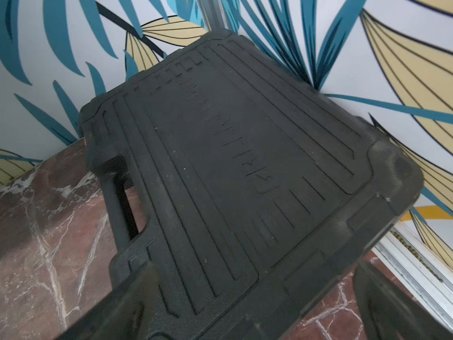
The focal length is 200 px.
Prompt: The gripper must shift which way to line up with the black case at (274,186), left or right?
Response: Right

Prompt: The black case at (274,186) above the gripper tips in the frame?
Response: Yes

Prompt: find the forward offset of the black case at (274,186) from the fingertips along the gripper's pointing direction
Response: 3.8 inches

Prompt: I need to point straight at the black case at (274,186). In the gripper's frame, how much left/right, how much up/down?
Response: Right 0.7 inches; down 0.8 inches

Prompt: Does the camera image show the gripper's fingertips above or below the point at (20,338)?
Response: Above

